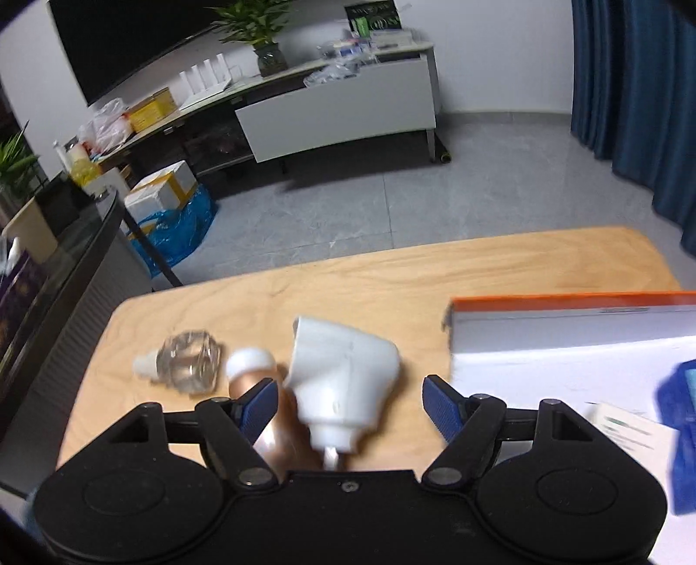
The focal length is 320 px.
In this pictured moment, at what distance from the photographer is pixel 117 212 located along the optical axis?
43.3 centimetres

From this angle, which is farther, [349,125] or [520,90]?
[520,90]

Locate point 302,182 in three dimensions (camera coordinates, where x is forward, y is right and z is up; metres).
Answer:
(1.199, -0.189, 0.481)

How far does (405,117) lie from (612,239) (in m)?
0.838

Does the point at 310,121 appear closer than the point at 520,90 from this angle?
Yes

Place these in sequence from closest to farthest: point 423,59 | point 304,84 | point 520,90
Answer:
point 423,59
point 304,84
point 520,90

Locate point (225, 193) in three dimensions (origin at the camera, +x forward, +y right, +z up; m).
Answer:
(1.311, -0.557, 0.500)

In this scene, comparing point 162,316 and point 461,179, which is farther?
point 461,179

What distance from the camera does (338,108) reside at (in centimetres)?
85.4

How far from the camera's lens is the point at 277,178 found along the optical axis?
126.8 centimetres

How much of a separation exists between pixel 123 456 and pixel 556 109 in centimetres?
178.9

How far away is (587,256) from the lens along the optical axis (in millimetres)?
216

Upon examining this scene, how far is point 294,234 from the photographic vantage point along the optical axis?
0.988m

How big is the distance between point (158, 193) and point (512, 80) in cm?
152.2

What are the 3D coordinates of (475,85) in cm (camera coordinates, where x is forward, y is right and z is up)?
(112.5, 55.7, 98.5)

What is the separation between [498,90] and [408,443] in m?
1.560

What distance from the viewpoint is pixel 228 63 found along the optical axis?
1.028 meters

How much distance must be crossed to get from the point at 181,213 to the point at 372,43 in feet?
3.016

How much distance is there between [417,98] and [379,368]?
3.120 feet

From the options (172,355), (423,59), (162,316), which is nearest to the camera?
(172,355)

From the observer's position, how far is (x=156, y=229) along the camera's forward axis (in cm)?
94.6

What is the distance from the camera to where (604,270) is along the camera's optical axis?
20.4cm

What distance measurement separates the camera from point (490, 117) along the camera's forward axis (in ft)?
4.042
